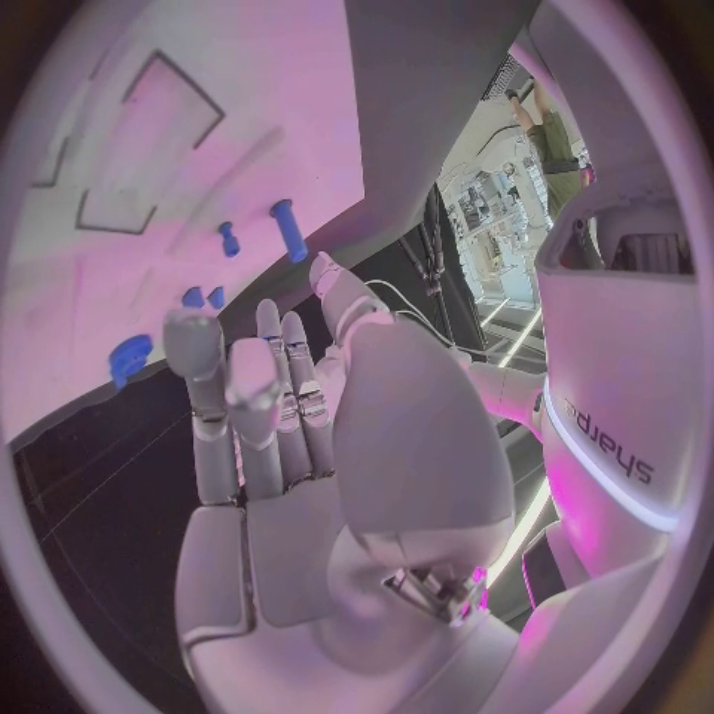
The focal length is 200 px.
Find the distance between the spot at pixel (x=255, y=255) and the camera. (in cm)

20.5cm or so.

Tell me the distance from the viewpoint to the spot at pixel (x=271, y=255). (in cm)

23.3cm.

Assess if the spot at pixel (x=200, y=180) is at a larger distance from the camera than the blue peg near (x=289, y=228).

No

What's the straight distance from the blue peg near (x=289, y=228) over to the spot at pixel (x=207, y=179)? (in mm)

approx 73mm

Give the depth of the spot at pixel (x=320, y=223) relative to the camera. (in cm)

It's roughly 23.8cm from the lens.

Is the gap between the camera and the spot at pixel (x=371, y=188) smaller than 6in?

No

